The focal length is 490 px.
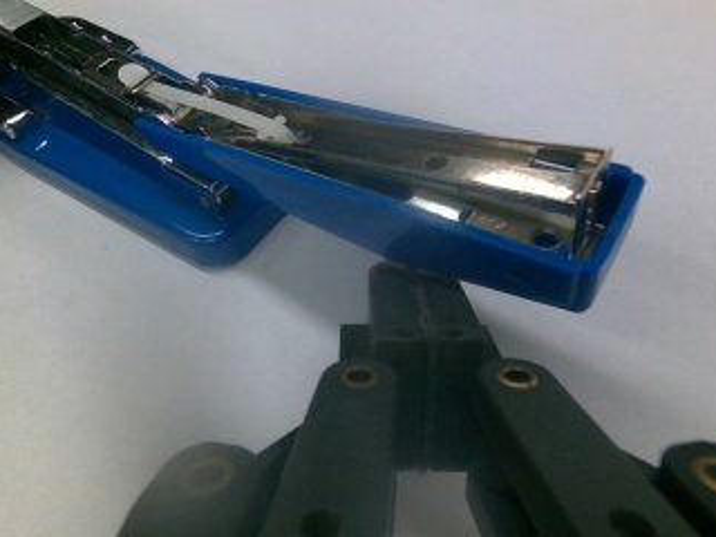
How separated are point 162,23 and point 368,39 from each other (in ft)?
0.29

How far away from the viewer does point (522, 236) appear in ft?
0.23

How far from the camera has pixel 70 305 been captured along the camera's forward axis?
0.424 feet

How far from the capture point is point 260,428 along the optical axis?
0.355 ft

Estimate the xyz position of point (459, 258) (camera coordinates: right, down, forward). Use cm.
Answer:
(1.6, -0.2, 7.6)

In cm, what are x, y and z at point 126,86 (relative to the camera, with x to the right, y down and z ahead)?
(-6.2, -4.9, 13.1)

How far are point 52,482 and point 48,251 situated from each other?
66 mm

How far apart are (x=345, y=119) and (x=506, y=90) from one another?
10.2 cm

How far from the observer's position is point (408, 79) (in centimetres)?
17.6

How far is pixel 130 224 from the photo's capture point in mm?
141

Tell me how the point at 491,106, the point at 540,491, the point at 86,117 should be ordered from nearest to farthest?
the point at 540,491
the point at 86,117
the point at 491,106

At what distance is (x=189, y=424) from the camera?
11.0 cm

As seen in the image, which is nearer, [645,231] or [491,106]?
[645,231]

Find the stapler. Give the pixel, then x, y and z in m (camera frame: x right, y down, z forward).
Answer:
(338,191), at (-0.003, -0.013, 0.081)

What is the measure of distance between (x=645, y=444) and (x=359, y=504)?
3.25 inches

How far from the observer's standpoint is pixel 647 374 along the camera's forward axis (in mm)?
110

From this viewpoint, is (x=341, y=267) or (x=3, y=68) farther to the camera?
(x=3, y=68)

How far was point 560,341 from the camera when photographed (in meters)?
0.12
